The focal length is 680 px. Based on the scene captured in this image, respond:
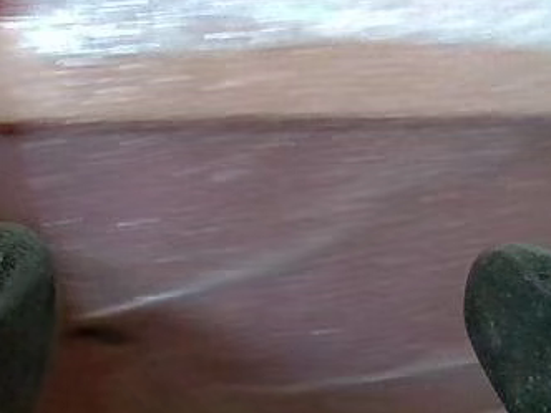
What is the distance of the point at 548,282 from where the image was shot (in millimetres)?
87

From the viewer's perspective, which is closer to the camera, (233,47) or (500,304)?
(500,304)

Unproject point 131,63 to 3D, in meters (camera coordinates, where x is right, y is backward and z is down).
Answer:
(-0.074, -0.343, -0.073)

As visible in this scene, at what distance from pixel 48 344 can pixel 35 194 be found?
1.084 feet

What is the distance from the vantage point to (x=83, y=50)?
0.34 meters

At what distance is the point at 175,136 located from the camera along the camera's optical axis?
1.271 ft

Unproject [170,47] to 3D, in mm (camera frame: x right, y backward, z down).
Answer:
(-54, -341, -81)

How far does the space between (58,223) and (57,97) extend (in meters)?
0.10

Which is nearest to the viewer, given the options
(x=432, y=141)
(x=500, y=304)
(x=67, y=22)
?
(x=500, y=304)

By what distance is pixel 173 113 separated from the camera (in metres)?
0.37

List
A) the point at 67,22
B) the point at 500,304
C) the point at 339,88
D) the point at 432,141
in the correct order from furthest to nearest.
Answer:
the point at 432,141 → the point at 339,88 → the point at 67,22 → the point at 500,304

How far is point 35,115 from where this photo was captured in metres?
0.36

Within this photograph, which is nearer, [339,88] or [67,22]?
[67,22]

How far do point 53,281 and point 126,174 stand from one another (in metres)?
0.31

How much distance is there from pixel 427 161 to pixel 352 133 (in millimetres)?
59

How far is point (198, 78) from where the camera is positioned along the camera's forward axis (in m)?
0.35

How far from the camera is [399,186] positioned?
451mm

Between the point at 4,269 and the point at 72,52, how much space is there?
0.28 m

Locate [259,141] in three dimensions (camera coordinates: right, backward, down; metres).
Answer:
(-0.010, -0.402, -0.038)

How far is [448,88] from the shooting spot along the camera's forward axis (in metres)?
0.39

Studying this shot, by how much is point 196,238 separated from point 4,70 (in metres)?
0.17

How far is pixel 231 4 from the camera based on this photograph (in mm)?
334
